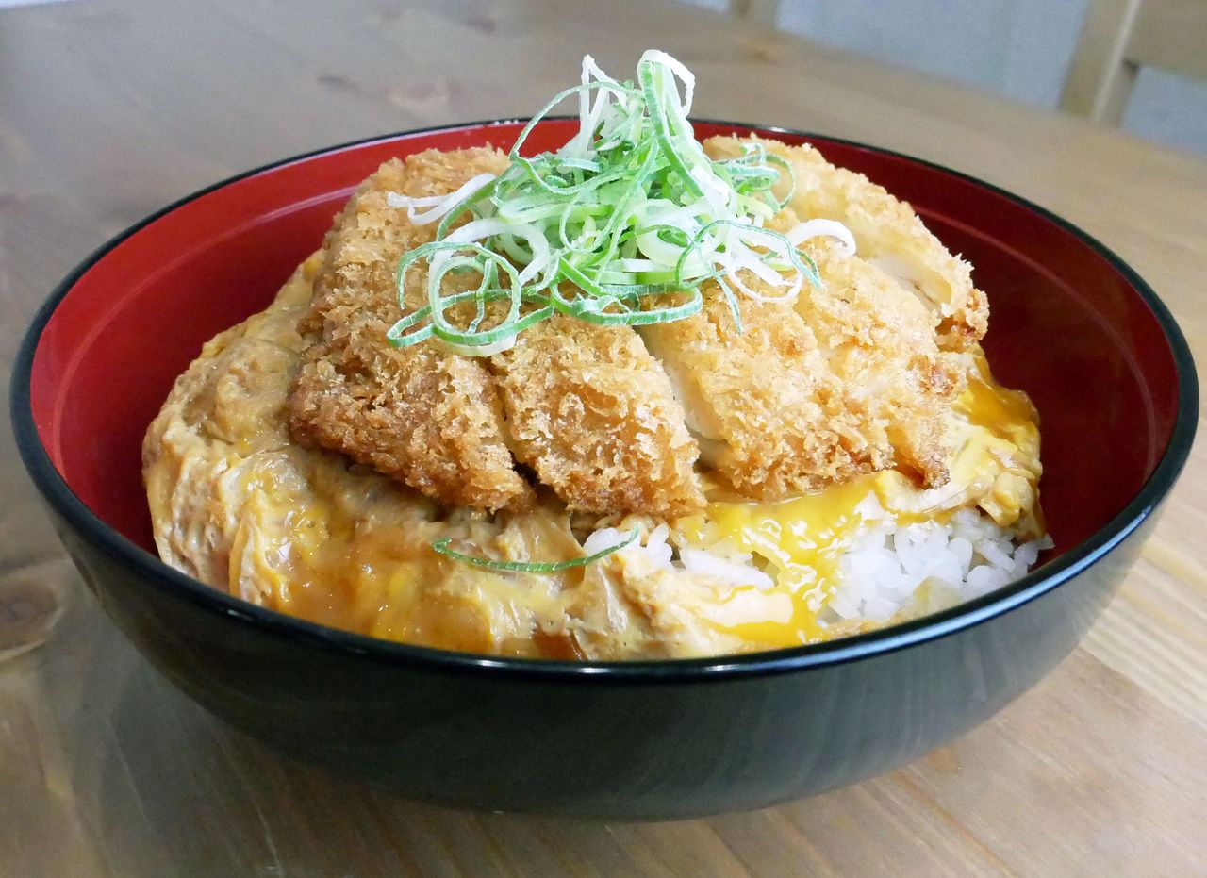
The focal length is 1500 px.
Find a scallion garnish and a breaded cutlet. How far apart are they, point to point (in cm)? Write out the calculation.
Scallion garnish: at (607, 223), depth ≈ 25.1 cm
Breaded cutlet: at (637, 381), depth ≈ 23.7 cm
Gap across the image ≈ 2.7 cm
Depth gap = 25.1 - 23.7 = 1.4 cm
Total distance = √(gap across the image² + depth gap²) = √(2.7² + 1.4²) = 3.0 cm
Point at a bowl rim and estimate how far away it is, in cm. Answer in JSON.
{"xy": [643, 666], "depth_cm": 19.2}
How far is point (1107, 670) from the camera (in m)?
0.27
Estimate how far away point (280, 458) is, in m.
0.25
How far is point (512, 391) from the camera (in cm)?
23.9
